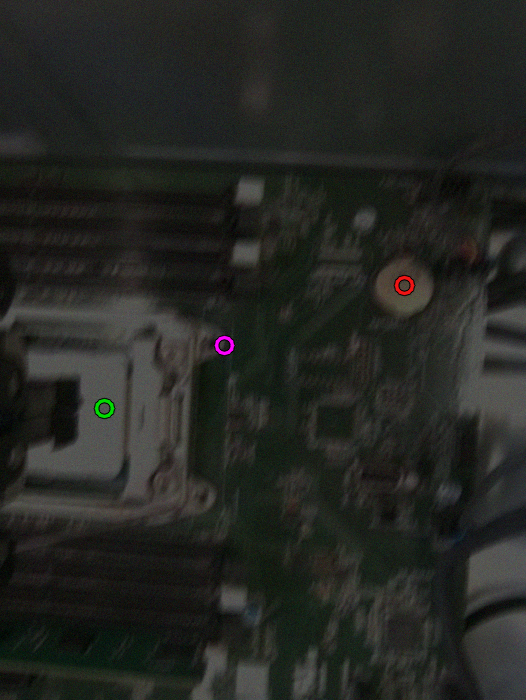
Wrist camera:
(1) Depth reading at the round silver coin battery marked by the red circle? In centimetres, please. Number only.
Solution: 19.6
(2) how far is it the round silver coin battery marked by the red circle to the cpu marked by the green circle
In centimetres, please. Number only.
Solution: 11.4
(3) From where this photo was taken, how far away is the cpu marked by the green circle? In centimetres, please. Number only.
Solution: 19.8
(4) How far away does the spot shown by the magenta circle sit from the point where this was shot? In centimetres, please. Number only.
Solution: 20.5
